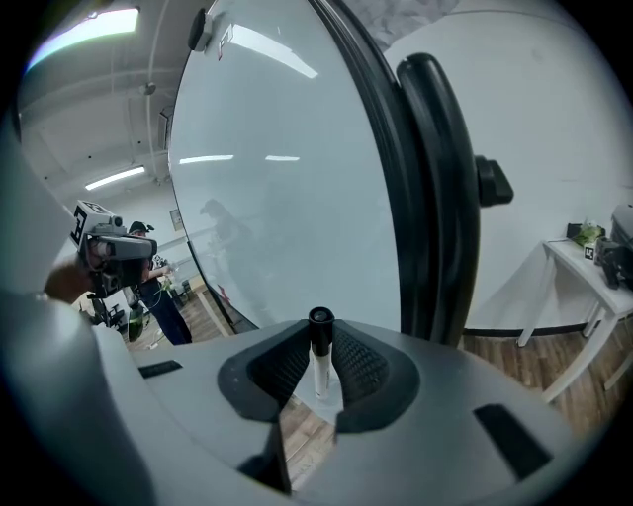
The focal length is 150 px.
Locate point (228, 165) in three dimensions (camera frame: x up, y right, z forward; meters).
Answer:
(0.109, -0.117, 0.162)

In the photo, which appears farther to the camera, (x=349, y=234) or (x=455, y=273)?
(x=349, y=234)

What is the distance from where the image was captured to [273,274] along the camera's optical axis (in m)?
0.185

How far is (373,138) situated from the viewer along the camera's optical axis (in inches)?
2.58

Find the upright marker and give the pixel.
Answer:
(319, 368)

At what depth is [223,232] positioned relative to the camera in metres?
0.259

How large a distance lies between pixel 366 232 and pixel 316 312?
0.070 metres

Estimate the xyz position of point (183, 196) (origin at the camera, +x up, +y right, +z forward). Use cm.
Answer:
(23.0, -58.2, 49.0)

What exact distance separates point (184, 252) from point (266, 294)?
455.4 cm

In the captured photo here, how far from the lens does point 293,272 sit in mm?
156

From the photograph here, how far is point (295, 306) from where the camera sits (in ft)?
0.605

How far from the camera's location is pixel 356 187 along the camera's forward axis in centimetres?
8.2

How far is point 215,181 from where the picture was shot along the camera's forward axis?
8.10 inches

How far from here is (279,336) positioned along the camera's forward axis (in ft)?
0.260

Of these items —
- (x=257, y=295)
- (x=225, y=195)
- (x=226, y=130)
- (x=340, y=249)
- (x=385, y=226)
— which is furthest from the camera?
(x=257, y=295)

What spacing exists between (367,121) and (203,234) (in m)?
0.517

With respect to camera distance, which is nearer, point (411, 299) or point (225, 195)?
point (411, 299)

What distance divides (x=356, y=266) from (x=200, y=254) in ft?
2.597
